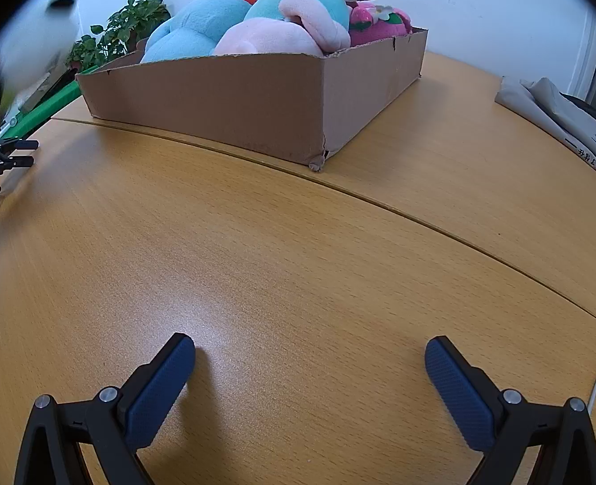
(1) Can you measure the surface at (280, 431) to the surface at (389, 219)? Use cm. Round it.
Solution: Somewhere around 13 cm.
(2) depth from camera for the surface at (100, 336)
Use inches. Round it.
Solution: 4 in from the camera.
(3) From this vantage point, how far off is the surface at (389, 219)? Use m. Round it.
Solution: It's roughly 0.16 m from the lens.
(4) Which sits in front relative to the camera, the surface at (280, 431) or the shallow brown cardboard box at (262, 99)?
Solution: Pretty sure it's the surface at (280, 431).
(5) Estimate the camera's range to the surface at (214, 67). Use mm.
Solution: I'd estimate 160 mm.
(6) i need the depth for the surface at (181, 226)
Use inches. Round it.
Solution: I'd say 6 in.
